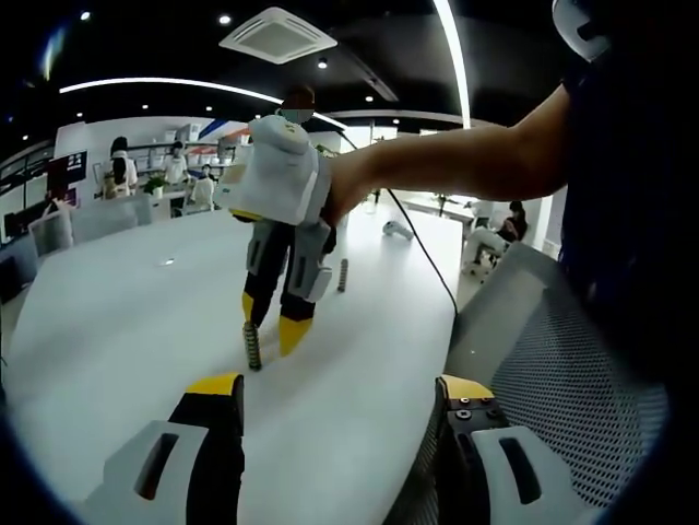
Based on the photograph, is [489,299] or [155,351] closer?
[155,351]

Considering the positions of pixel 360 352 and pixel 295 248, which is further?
pixel 360 352

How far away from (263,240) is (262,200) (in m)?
0.083

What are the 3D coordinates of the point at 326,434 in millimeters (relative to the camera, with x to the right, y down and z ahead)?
(-16, 139, 161)

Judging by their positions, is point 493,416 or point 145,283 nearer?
point 493,416

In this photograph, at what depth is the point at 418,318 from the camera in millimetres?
350

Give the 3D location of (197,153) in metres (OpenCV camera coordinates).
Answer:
(-3.405, -2.708, 4.051)

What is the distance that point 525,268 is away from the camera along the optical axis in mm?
255

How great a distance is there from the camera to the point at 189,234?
676 mm

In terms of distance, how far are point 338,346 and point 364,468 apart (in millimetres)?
158

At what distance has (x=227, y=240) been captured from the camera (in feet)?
2.102

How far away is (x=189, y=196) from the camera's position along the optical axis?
2.278 m

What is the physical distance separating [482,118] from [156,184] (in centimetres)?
606.5

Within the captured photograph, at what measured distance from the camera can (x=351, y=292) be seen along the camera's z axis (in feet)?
1.361

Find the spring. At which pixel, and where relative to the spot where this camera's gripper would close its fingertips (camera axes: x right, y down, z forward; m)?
(251, 345), offset (-0.097, 0.016, 0.097)

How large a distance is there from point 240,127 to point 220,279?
231.71 inches

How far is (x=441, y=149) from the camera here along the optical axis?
0.197 meters

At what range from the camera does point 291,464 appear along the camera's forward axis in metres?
0.129
